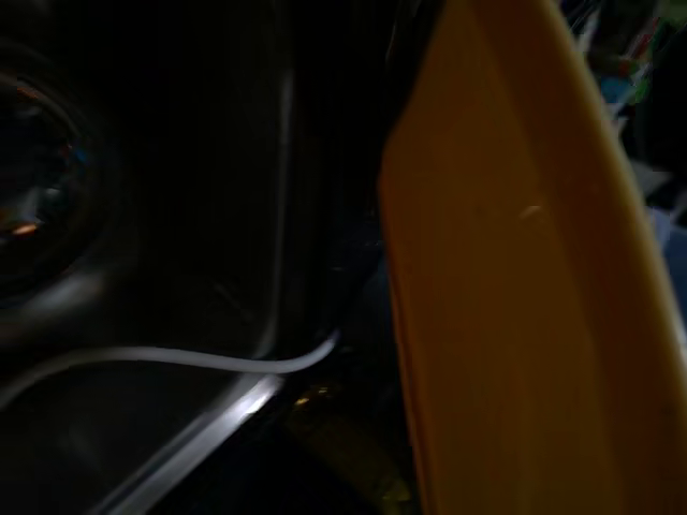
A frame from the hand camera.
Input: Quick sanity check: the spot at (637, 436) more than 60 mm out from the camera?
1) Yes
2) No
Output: 1
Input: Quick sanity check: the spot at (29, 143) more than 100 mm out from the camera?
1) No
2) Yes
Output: 2
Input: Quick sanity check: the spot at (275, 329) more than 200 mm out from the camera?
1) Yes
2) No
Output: 1
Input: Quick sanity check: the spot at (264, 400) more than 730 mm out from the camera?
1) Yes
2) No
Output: 2
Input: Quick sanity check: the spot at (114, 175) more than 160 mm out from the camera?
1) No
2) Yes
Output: 2
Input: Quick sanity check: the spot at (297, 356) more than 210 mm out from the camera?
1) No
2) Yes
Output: 2
